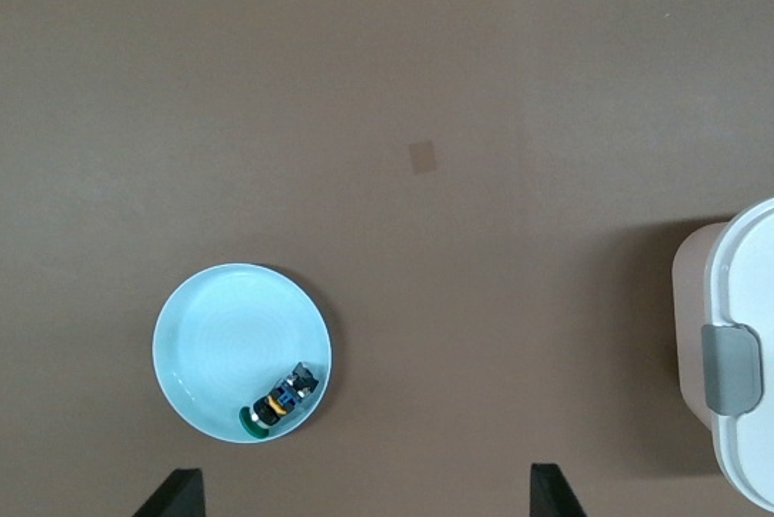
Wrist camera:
[request] Which side would I find the blue plate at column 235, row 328 on relative to my fingers, left or right? Answer in JSON.
[reply] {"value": "left"}
[request] Along the approach vector, what's the offset from the TCP to the blue plate, in millimetres? Answer in JSON.
[reply] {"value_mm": 404}
